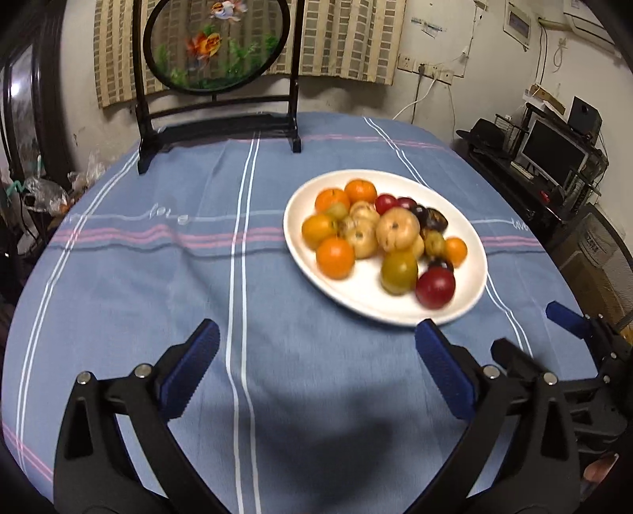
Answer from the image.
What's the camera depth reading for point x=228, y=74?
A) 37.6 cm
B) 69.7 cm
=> A)
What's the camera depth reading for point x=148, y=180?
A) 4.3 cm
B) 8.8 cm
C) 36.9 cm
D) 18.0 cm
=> C)
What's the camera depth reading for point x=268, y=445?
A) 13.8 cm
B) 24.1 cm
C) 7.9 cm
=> A)
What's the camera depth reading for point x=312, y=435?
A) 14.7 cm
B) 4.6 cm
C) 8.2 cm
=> A)
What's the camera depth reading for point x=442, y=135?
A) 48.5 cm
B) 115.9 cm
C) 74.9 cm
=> B)
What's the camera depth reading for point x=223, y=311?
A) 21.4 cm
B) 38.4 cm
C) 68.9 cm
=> A)
